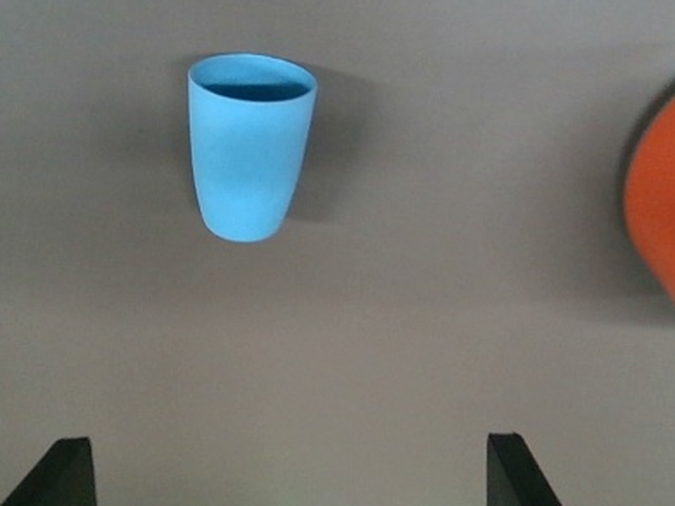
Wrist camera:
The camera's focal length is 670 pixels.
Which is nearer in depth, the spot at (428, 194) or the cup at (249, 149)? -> the cup at (249, 149)
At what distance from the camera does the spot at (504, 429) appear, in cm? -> approx. 56.4 centimetres
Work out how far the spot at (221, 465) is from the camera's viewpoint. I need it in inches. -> approx. 24.0 inches
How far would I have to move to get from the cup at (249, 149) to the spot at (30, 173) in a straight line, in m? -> approx. 0.192 metres
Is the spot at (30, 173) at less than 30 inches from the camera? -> yes
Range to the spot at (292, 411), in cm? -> approx. 57.3 centimetres
